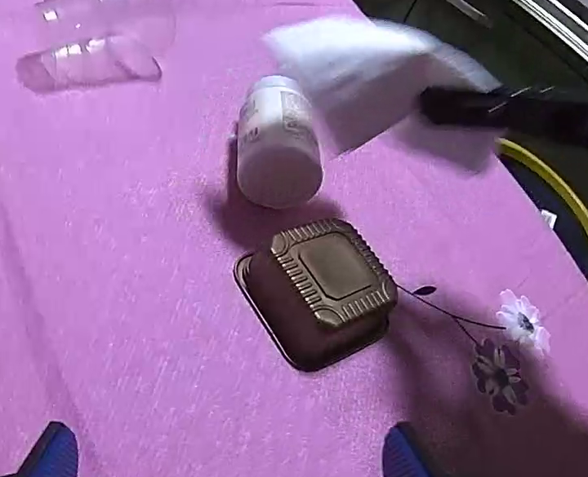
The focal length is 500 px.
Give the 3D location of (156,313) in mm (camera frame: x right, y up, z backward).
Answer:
(-63, -34, -222)

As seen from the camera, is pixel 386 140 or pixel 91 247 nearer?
pixel 91 247

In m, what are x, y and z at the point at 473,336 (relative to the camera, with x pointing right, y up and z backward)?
(0.111, -0.057, -0.292)

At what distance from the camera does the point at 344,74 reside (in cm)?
23.9

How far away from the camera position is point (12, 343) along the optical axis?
0.609 ft

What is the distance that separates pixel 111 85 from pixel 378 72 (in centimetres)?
18.4

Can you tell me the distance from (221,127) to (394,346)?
6.96 inches

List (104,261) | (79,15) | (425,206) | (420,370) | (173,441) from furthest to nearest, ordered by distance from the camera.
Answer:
1. (425,206)
2. (79,15)
3. (420,370)
4. (104,261)
5. (173,441)

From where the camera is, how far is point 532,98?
20.2cm

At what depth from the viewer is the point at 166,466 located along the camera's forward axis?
0.179 metres

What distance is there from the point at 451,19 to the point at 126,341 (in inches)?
36.47

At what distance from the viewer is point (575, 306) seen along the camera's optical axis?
36.1cm

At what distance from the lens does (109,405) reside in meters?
0.186

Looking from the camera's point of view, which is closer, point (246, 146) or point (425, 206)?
point (246, 146)

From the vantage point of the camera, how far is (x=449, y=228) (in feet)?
1.149

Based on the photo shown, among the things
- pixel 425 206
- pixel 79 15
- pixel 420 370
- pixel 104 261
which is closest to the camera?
pixel 104 261

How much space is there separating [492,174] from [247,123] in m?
0.251

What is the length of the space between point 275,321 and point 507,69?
82.9 cm

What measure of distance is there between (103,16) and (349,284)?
0.249m

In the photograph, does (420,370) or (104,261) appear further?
(420,370)

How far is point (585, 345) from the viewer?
0.336m

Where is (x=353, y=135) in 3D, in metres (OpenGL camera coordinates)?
(0.031, 0.054, -0.259)

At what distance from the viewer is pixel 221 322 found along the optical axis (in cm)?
23.2
